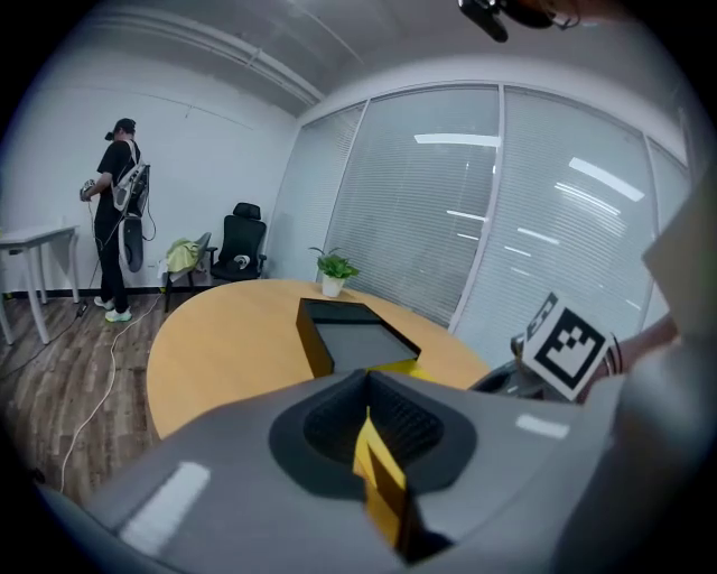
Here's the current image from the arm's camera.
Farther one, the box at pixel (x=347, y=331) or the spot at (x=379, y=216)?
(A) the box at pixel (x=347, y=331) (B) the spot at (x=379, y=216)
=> (B)
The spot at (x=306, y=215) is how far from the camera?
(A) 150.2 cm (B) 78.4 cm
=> (A)
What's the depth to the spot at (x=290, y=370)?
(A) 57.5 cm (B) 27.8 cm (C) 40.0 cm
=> (B)
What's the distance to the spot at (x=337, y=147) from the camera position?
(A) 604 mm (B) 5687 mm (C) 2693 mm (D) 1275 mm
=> (D)
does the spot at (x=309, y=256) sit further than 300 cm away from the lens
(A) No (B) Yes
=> (A)
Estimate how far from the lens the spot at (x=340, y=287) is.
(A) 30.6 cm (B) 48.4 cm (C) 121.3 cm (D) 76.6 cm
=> (D)
